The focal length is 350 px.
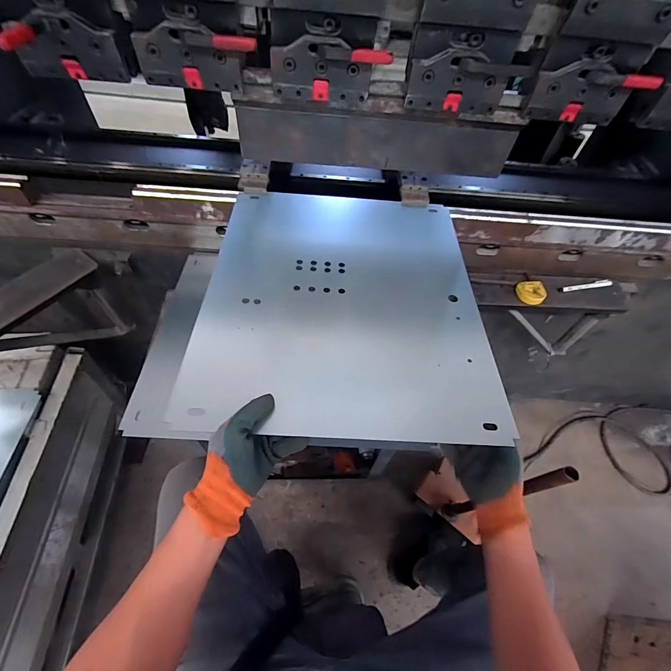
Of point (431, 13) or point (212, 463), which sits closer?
point (212, 463)

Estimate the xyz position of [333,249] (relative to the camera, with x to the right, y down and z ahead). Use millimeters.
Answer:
(-4, -161, 644)

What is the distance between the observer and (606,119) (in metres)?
0.58

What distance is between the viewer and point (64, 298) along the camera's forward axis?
928 mm

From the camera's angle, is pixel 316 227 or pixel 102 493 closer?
pixel 316 227

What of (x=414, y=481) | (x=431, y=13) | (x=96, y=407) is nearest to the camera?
(x=431, y=13)

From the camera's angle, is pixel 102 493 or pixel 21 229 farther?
pixel 102 493

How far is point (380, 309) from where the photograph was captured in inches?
22.69

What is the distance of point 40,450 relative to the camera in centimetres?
72.7

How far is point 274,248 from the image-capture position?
63.0cm

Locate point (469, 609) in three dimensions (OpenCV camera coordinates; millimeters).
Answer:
(238, 486, 610)

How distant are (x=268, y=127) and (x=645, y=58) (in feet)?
1.95

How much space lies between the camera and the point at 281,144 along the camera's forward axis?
2.100 feet

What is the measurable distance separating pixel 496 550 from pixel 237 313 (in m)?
0.49

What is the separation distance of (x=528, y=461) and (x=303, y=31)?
1520 millimetres

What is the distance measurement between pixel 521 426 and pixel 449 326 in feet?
3.68

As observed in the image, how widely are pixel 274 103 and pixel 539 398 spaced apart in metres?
1.47

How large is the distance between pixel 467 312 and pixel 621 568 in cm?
131.6

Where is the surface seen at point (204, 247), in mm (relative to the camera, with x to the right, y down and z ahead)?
(-311, -211, 826)

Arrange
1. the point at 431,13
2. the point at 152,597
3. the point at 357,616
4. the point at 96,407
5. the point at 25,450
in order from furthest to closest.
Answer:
1. the point at 96,407
2. the point at 25,450
3. the point at 357,616
4. the point at 431,13
5. the point at 152,597

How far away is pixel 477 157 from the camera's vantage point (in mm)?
664

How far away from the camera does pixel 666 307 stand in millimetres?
1038

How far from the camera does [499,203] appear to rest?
3.330 feet
